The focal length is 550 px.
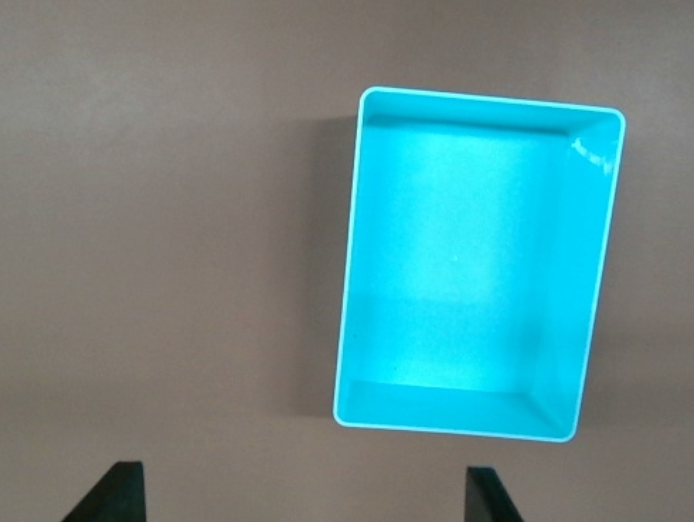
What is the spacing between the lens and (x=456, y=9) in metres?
0.58

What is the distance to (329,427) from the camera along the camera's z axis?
0.64m

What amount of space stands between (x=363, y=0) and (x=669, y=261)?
1.448ft

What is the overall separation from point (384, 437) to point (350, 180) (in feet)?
0.99

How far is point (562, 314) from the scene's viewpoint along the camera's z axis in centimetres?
58.0

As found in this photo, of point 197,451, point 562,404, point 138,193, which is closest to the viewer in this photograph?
point 562,404

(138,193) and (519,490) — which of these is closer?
(138,193)

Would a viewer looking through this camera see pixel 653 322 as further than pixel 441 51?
Yes

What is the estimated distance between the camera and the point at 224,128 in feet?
1.95

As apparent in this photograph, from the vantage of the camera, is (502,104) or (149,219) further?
(149,219)

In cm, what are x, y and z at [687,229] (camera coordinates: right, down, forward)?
(38.0, -3.5, 60.8)

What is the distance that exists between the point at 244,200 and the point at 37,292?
260 mm

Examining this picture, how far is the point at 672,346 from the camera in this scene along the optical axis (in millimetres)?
627

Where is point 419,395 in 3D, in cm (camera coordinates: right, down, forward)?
(8.2, 15.0, 61.1)

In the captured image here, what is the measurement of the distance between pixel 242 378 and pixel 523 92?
443mm

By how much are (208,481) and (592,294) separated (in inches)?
18.95

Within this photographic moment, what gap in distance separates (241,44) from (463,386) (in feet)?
1.48

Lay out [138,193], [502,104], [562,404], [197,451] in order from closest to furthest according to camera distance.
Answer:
[502,104], [562,404], [138,193], [197,451]

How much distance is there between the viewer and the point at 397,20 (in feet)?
1.90

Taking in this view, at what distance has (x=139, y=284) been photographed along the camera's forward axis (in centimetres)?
61.6

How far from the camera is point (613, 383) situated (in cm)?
63.3

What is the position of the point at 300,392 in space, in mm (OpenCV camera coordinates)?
(-53, 153, 634)

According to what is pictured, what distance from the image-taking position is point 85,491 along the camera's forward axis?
651 millimetres
